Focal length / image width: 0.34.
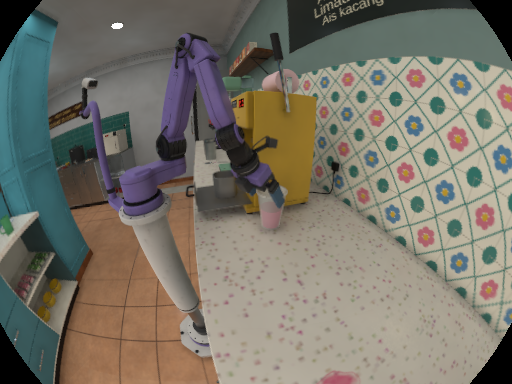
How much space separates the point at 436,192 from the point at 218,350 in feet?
2.106

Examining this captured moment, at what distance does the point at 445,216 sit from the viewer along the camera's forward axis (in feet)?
0.874

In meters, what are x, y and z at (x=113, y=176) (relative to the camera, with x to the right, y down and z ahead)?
(-2.484, -0.270, 2.294)

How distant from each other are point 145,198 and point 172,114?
0.227 m

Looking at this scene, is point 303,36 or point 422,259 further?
point 303,36

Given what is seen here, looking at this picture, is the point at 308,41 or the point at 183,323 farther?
the point at 183,323

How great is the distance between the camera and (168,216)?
2.107 m

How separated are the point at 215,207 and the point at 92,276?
173.6 cm

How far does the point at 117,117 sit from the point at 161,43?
1.555m

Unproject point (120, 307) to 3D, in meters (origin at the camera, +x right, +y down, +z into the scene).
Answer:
(-1.079, 0.920, 0.854)

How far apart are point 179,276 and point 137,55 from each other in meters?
3.545

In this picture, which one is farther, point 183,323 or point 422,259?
point 183,323

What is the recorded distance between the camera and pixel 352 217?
58.9cm

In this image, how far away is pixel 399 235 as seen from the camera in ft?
1.416

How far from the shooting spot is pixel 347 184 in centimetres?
66.5

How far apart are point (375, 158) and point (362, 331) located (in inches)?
21.02

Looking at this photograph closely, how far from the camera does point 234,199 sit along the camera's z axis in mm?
657

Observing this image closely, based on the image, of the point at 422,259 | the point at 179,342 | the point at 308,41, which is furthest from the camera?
the point at 179,342

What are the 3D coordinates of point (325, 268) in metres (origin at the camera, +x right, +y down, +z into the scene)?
(0.177, 0.195, 0.387)

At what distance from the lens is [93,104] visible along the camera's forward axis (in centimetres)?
35.2

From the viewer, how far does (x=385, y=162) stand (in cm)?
46.7

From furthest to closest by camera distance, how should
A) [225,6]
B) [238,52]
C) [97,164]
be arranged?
[97,164] → [238,52] → [225,6]

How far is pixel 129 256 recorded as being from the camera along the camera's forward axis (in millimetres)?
1381
